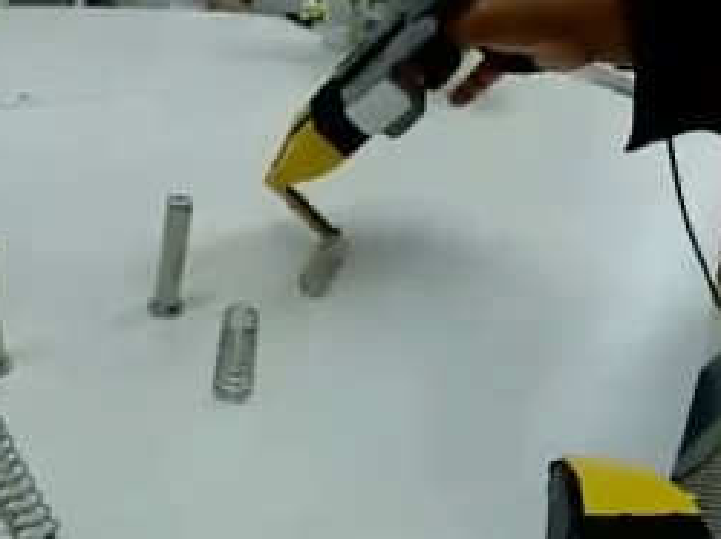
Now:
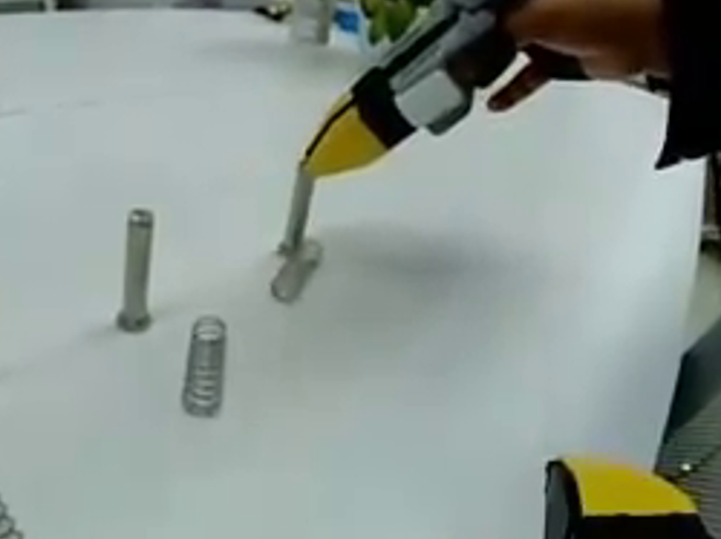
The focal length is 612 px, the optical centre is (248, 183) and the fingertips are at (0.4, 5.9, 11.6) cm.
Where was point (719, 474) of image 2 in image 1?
out of view
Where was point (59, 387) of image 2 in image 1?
[90, 367]
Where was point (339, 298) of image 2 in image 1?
[367, 294]
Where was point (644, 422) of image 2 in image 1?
[654, 427]
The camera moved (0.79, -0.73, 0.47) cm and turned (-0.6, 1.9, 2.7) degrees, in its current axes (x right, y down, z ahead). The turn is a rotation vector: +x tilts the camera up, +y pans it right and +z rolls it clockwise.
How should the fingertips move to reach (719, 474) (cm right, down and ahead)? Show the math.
Match in image 1: out of view, so can't triangulate
Estimated depth ≈ 19.6 cm
Right of the camera ≈ 21.9 cm
Down from the camera ≈ 13.5 cm
From the fingertips = (right, down, depth) - fingertips = (21.9, 13.5, 19.6) - (0.4, 5.9, 11.6) = (21.5, 7.6, 8.0) cm
If I closed now, would that point be between the fingertips? no
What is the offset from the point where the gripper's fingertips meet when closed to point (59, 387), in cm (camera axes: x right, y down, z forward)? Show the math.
Match in image 1: (90, 367)
Lens distortion: too large to triangulate
Estimated depth ≈ 23.6 cm
Right of the camera ≈ -7.9 cm
Down from the camera ≈ 8.5 cm
From the fingertips = (right, down, depth) - fingertips = (-7.9, 8.5, 23.6) - (0.4, 5.9, 11.6) = (-8.3, 2.6, 12.0) cm
If I closed now, would that point be between the fingertips? no
